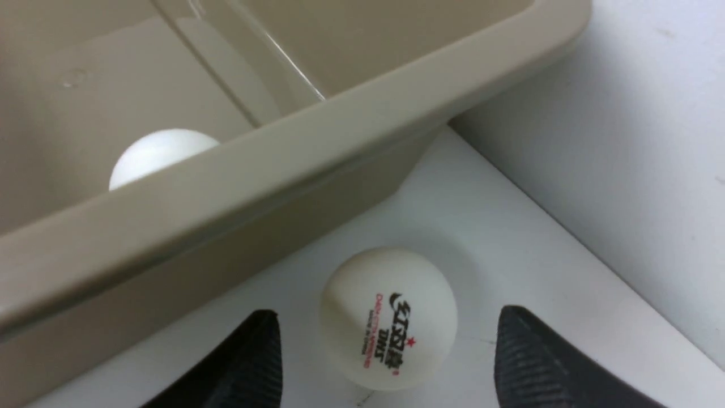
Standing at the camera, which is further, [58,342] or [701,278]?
[701,278]

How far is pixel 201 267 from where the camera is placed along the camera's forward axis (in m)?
0.12

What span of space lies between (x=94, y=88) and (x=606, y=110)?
0.20 meters

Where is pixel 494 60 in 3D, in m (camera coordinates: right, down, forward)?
(0.023, -0.030, 0.100)

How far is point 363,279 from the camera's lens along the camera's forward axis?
0.14 meters

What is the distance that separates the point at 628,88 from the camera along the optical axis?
0.17 meters

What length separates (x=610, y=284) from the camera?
7.22 inches

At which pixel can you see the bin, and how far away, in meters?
(283, 170), 0.079 meters

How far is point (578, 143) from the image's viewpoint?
197mm

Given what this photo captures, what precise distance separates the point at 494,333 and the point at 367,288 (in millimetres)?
57

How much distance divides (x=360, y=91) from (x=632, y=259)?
147 mm

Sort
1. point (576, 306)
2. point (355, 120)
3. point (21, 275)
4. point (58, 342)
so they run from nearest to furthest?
point (21, 275), point (355, 120), point (58, 342), point (576, 306)

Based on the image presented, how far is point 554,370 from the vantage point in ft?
0.29

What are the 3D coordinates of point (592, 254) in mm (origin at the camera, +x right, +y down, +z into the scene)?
(81, 15, 192)

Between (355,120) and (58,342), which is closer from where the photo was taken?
(355,120)

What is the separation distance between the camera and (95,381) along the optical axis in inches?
5.78

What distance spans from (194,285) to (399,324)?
54mm

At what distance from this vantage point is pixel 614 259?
0.19 m

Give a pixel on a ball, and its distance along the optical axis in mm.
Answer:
(389, 340), 130 mm
